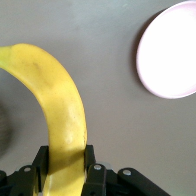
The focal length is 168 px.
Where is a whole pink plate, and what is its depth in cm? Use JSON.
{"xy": [177, 49], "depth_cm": 35.5}
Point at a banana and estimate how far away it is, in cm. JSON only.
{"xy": [58, 96], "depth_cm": 14.0}
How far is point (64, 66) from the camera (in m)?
0.358
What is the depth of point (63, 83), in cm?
14.3
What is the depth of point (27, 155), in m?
0.423
